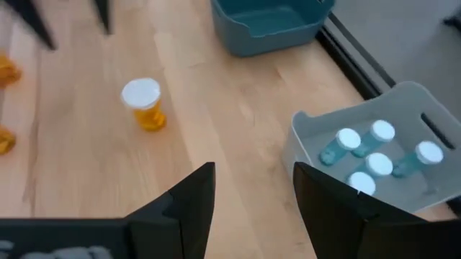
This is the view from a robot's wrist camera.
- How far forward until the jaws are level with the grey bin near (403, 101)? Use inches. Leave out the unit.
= 8.4
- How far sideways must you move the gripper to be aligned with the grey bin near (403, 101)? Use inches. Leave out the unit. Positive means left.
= -8.8
